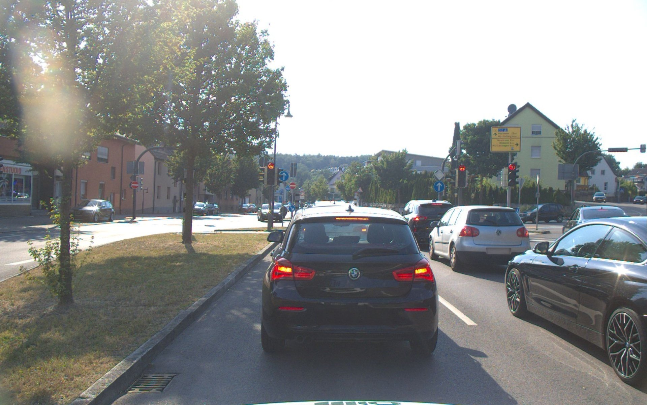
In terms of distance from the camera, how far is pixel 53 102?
6077mm

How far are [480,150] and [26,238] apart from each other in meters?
41.6

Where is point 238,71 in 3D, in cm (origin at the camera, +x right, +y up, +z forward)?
(-247, 331, 1484)

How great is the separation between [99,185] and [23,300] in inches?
1706

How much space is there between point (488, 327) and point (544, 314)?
2.89 ft

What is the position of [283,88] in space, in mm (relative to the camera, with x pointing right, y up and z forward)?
(-1428, 3328, 17156)

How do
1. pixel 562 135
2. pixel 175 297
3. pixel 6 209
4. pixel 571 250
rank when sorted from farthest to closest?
pixel 562 135 → pixel 6 209 → pixel 175 297 → pixel 571 250

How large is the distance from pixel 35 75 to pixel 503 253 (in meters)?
9.44

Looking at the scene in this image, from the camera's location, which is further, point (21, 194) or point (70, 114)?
point (21, 194)

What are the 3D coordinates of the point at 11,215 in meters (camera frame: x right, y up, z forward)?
(-20.26, -0.97, 34.72)

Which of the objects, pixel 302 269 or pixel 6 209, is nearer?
pixel 302 269

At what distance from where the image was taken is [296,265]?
4.92 metres

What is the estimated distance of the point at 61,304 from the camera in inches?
278

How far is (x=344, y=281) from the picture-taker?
485 cm

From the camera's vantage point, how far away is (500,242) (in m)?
12.0

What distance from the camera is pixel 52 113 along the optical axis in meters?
5.96

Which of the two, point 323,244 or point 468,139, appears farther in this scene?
point 468,139

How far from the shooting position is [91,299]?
7.49 meters

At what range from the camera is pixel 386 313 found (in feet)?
16.0

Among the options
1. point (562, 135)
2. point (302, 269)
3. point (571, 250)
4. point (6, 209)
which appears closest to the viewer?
point (302, 269)

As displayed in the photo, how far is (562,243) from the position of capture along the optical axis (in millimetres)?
6519

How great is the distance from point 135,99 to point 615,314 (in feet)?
18.5

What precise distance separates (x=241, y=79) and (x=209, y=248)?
487 cm
